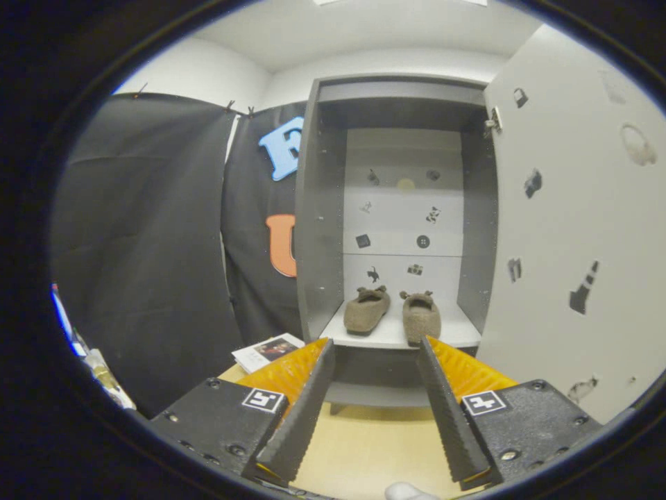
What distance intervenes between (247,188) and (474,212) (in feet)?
3.37

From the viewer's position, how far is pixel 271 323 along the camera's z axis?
108.4cm

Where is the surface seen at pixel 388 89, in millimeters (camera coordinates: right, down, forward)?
(88, -373, 336)

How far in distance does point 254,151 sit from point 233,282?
0.79m

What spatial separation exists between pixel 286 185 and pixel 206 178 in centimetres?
44.3

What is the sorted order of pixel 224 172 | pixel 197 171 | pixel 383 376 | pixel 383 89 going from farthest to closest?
pixel 224 172
pixel 197 171
pixel 383 376
pixel 383 89

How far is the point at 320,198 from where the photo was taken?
0.47m

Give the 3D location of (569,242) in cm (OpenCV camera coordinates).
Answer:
(23.9, -1.4, 13.7)

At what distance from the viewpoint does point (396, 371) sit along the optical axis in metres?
0.55

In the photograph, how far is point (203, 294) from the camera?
0.98 metres

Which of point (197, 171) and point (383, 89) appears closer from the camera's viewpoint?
point (383, 89)

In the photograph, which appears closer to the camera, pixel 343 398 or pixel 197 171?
pixel 343 398

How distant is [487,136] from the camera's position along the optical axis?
1.108 feet

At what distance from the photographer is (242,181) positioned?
108.0cm

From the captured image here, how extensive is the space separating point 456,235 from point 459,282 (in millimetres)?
161

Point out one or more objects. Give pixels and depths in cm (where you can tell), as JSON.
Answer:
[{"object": "shoe cabinet", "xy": [320, 208], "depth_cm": 47.7}, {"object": "booklet", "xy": [267, 351], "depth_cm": 69.8}, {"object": "cabinet door", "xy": [585, 229]}, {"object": "pale floor", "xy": [370, 444]}]

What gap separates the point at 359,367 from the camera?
22.84 inches

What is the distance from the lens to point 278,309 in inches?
41.61
